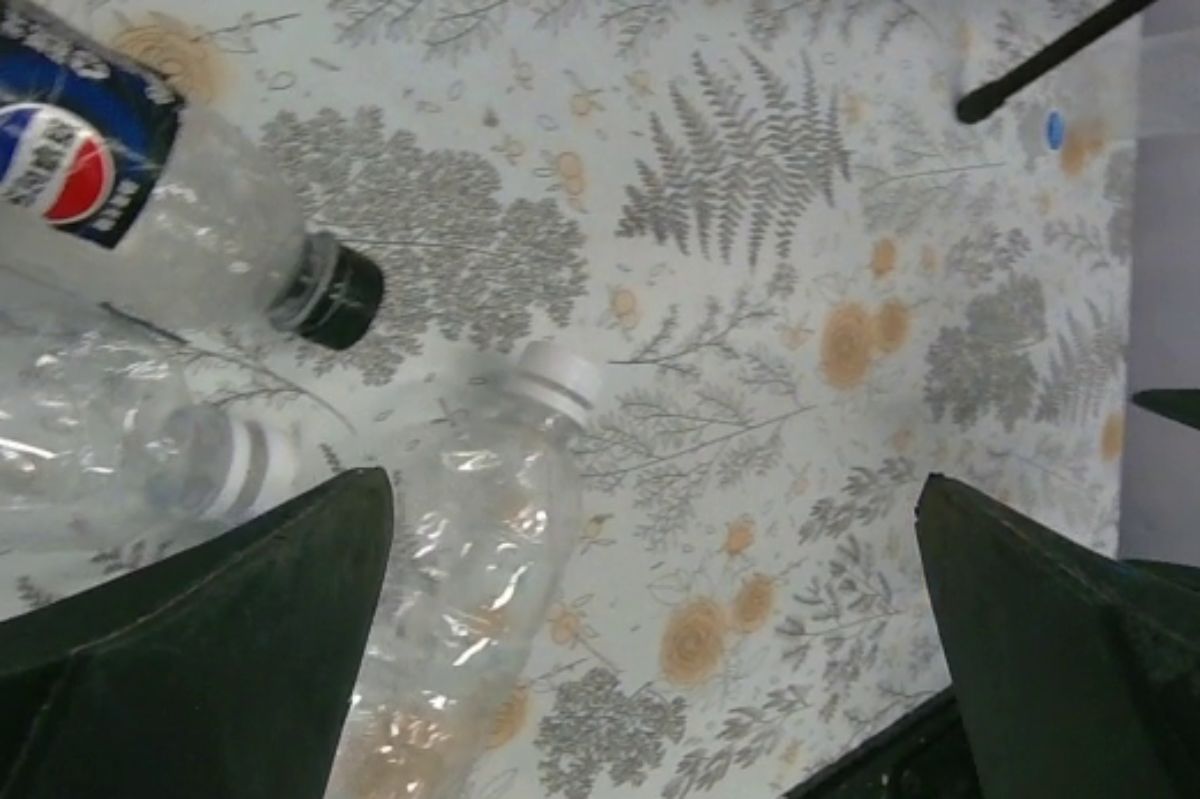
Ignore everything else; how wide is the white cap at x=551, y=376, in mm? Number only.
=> 19
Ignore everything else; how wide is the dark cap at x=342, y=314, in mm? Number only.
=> 17
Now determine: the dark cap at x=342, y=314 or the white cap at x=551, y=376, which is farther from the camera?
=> white cap
